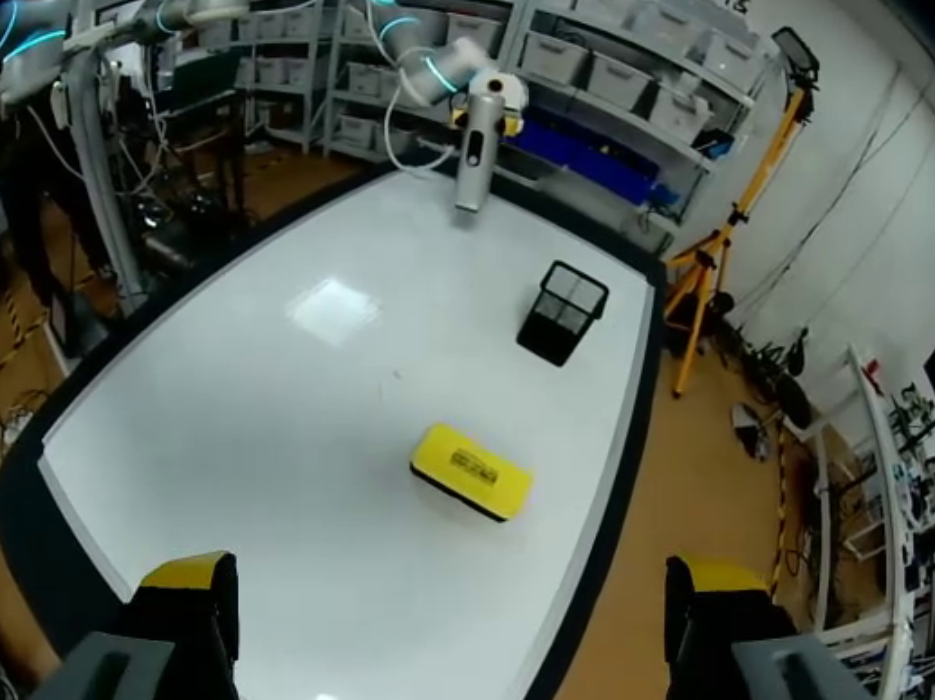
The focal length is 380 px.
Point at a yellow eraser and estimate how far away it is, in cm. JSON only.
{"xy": [452, 460], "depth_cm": 34.8}
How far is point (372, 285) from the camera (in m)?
0.49
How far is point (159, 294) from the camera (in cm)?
41.1
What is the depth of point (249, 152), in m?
2.20
